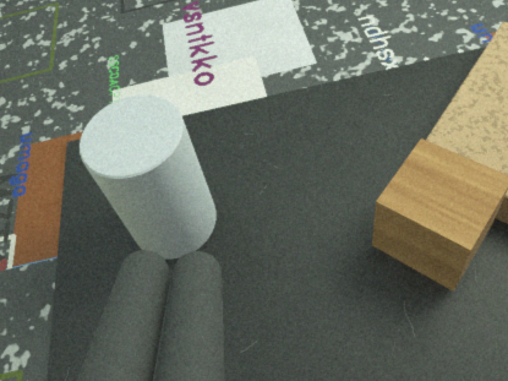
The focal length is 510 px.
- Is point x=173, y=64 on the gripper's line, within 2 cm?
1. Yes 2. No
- 2
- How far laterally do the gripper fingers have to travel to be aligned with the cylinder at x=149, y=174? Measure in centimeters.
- 1.8 cm to the left
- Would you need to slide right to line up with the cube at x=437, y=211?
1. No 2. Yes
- 2
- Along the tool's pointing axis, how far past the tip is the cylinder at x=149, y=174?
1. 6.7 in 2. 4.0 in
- 2
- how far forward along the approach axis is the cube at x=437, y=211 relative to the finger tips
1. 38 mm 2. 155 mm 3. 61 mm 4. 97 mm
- 4
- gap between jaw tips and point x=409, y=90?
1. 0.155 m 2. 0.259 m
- 2
